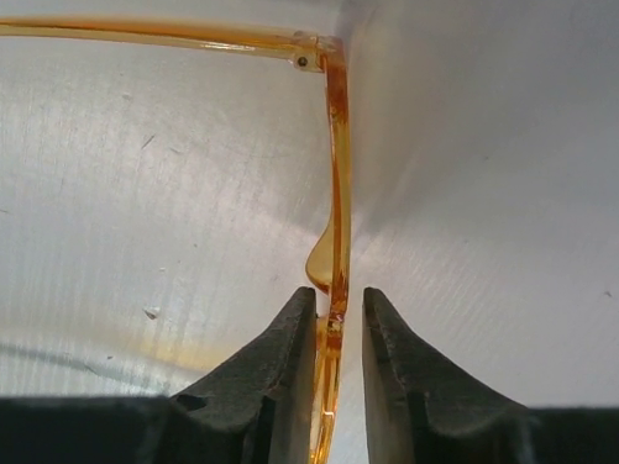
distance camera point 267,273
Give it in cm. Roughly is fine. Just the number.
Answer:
18
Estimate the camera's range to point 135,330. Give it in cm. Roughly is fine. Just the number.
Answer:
19
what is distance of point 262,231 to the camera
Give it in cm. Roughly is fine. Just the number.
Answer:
17
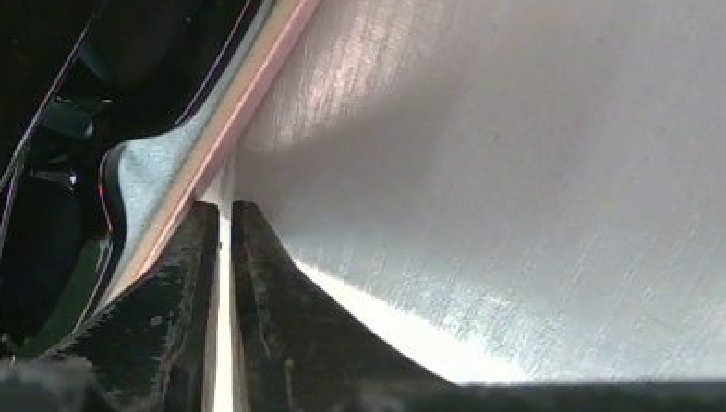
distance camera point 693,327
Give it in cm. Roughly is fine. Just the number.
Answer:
12
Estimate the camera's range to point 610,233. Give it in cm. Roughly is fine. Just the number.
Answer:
12
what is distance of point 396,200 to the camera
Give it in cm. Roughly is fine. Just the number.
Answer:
13
